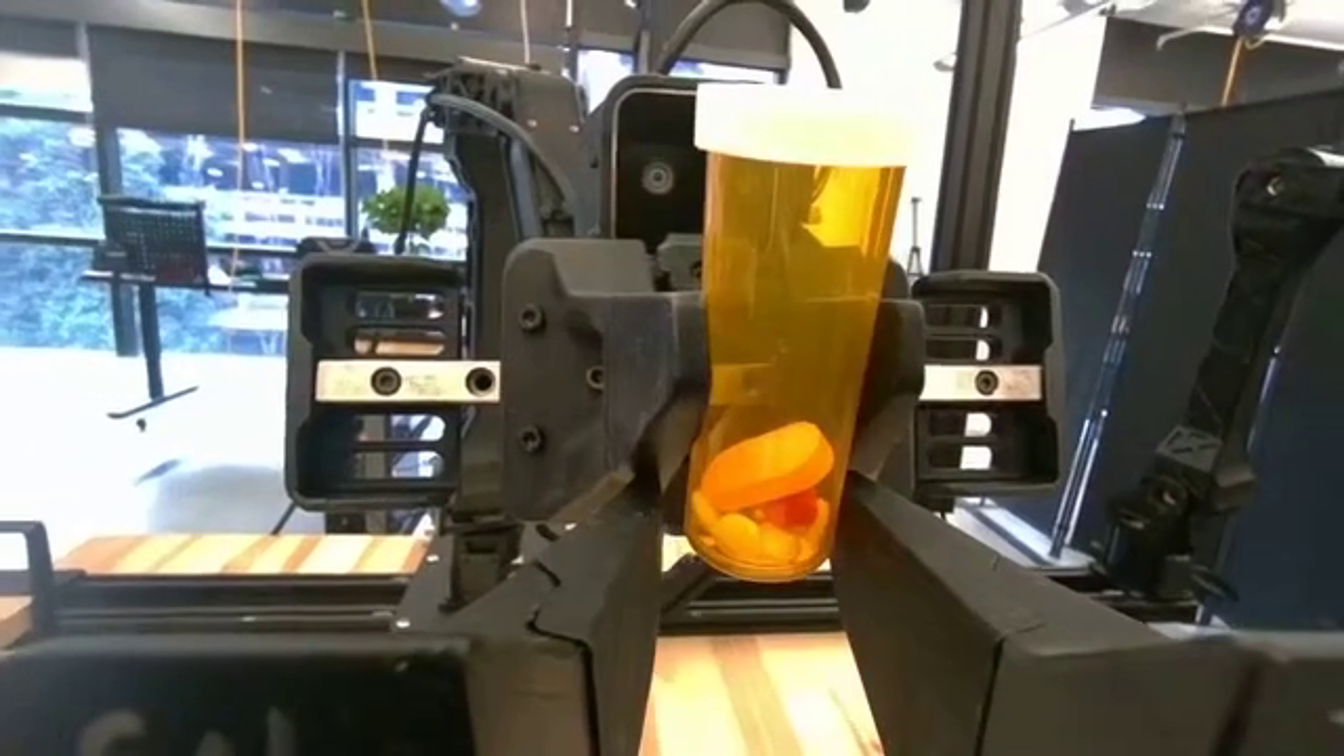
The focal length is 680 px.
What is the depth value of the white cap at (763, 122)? 7.4 cm
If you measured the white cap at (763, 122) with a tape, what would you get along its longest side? 2.4 cm
